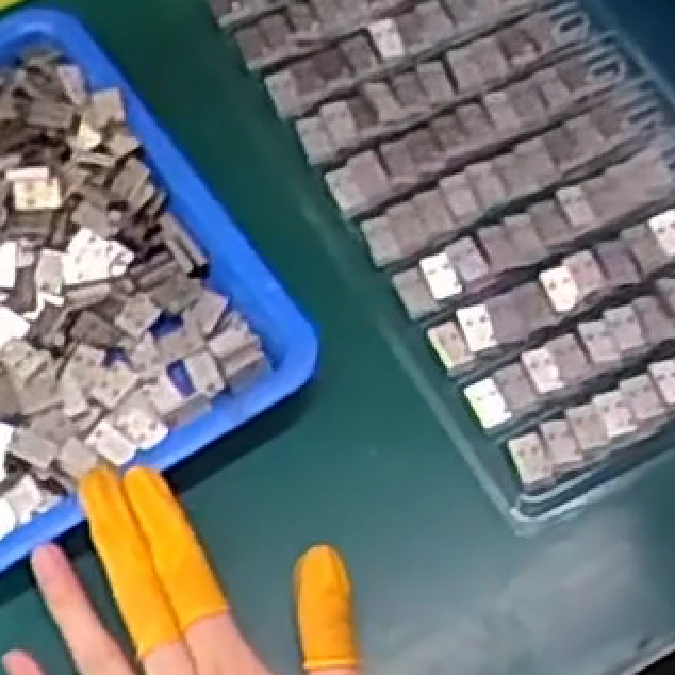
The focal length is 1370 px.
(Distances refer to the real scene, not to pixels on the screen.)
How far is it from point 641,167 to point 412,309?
0.113m

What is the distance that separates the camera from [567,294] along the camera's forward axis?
0.540 metres

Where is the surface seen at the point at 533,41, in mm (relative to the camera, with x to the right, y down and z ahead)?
(83, -126, 591)

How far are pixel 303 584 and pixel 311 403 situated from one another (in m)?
0.084

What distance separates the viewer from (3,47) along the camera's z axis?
57.9 cm

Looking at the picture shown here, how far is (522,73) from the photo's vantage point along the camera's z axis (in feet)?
1.925

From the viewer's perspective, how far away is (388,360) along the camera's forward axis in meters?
0.527

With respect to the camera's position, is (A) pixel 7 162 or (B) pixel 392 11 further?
(B) pixel 392 11

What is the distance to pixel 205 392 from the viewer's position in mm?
524

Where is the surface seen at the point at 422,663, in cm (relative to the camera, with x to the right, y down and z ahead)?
(3.1, 11.7, 48.6)

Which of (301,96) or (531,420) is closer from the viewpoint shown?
(531,420)

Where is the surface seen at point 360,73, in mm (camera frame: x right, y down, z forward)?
(10, -111, 584)

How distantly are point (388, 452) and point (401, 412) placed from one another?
1.7 cm

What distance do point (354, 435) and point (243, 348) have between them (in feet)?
0.180

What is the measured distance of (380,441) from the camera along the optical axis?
51.8 centimetres

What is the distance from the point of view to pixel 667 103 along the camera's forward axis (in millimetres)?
577

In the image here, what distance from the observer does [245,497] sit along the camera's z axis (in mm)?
510

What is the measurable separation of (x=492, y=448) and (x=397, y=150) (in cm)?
13.7

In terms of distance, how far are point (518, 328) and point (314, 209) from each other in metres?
0.095

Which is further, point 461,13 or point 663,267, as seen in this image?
point 461,13

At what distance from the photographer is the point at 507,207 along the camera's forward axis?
56.0 centimetres
